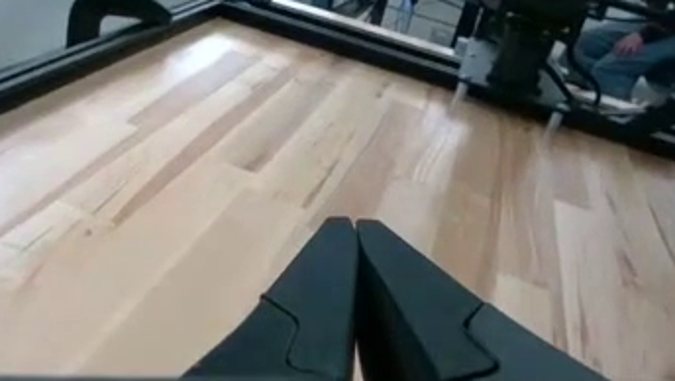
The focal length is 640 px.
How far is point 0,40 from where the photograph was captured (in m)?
2.681

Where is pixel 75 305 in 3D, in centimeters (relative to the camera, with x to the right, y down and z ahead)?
(-12.9, 5.6, 31.0)

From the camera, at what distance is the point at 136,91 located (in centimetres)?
53.3

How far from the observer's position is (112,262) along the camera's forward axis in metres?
0.343

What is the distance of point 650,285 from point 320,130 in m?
0.280

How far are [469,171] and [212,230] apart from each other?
25.7cm

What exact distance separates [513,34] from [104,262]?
1.746ft

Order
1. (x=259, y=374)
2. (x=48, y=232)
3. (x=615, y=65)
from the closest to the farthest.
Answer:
(x=259, y=374) < (x=48, y=232) < (x=615, y=65)

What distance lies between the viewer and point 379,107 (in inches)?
25.13

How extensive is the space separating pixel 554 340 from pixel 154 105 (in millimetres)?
347

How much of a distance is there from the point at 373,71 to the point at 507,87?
15.2cm

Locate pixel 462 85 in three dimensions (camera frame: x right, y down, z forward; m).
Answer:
(0.142, -0.121, 0.731)

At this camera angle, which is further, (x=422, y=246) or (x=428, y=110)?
(x=428, y=110)

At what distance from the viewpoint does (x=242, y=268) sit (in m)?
0.368

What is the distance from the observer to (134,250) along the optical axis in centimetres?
35.5

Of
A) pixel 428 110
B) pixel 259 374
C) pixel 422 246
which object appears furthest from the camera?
pixel 428 110

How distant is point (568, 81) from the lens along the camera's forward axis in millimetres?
774

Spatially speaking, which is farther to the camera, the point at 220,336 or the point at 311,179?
the point at 311,179

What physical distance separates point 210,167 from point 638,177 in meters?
0.430

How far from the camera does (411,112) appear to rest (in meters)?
0.649

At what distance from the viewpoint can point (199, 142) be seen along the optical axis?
484 mm

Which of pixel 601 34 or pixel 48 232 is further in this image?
pixel 601 34

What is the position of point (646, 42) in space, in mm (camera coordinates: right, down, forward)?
(966, -466, 2004)
